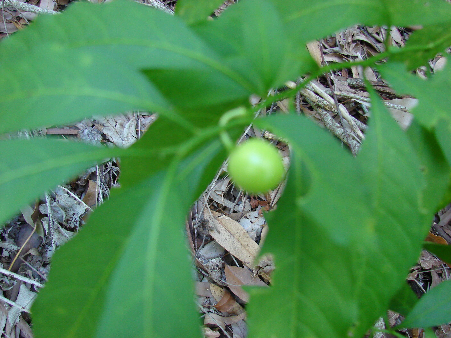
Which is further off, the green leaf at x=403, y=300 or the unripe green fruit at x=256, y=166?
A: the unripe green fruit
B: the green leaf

B

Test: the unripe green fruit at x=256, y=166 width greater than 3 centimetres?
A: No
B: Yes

A

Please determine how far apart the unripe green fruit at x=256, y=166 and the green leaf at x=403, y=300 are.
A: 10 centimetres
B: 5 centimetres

A

